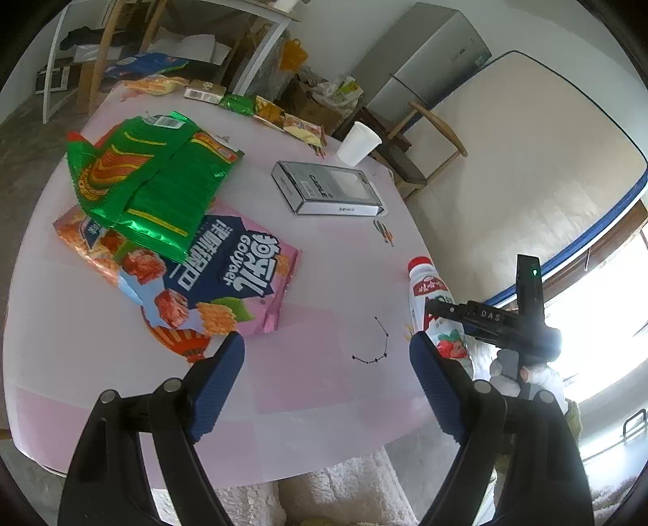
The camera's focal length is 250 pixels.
please estimate depth for the pink snack bag seen at (218, 283)
[centimetres]
approx. 17.6 cm
How do pixel (165, 225) and the white paper cup seen at (359, 144) compare, which is closer to the camera?
pixel (165, 225)
Where in the image do you see a wooden chair, and how far from the camera (in centimetres)?
(429, 134), 150.3 cm
Where in the image do you see the pink table, and how far from the camera (in centimetres)?
(316, 384), 19.3 cm
Is pixel (269, 111) located more distant from the camera compared to pixel (204, 345)? (yes/no)
yes
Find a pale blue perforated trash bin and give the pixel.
can't see any pale blue perforated trash bin
